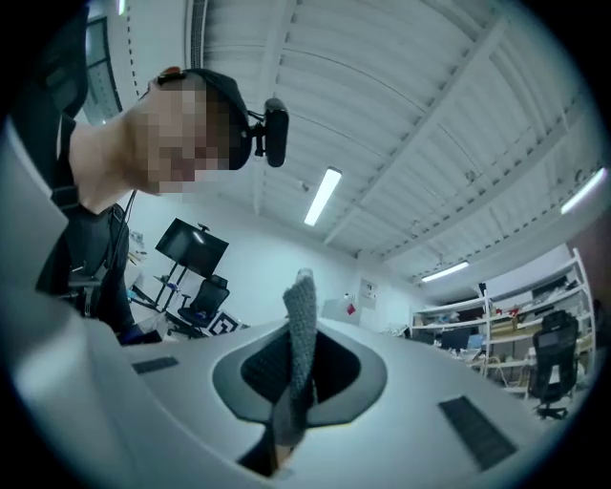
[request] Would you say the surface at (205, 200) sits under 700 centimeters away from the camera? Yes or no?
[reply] yes
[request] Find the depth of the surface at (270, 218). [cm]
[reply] about 320.5 centimeters
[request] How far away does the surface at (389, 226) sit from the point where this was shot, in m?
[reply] about 2.472 meters
